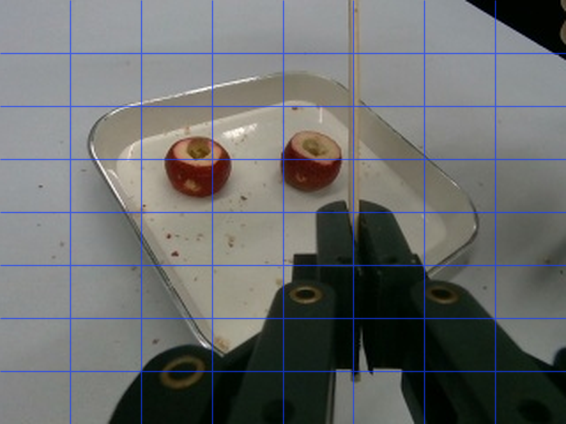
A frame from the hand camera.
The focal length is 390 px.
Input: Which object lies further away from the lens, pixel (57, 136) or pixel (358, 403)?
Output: pixel (57, 136)
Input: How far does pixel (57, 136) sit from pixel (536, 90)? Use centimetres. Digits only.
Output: 37.6
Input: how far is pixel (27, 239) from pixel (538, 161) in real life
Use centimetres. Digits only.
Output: 30.5
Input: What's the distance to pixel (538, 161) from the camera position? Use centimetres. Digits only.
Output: 26.0
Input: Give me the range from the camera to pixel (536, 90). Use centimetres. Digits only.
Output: 33.2
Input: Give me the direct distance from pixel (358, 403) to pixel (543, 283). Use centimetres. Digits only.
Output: 12.3
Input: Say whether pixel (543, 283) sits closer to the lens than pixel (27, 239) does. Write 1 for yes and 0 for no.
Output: 0
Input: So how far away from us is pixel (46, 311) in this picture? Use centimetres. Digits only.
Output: 14.4
